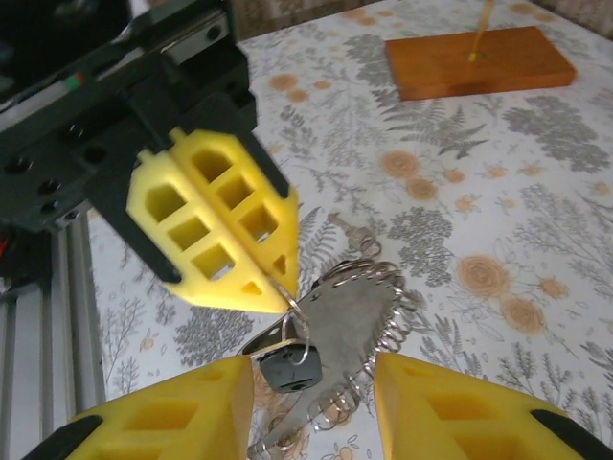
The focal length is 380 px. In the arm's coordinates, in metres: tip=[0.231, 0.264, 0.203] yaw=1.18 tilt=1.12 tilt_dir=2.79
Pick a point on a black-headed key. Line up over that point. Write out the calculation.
Black-headed key: at (287, 367)
Going straight down, the gripper lands: below the image
Error right in the image: about -0.011 m
Error up in the image: about 0.015 m
Image right, in the arm's axes = (cos(yaw), sin(yaw)) = (cos(1.18), sin(1.18)) = (0.381, 0.925)
Image up, in the arm's axes = (-sin(yaw), cos(yaw)) = (-0.925, 0.381)
Move = error right * image right + error up * image up = -0.011 * (0.381, 0.925) + 0.015 * (-0.925, 0.381) = (-0.018, -0.004) m
Goal = tip + move = (0.231, 0.264) + (-0.018, -0.004) = (0.213, 0.260) m
Distance to move = sqrt((-0.018)^2 + (-0.004)^2) = 0.018 m
Lined up to begin with (within 0.02 m)? 0.018 < 0.02, so yes
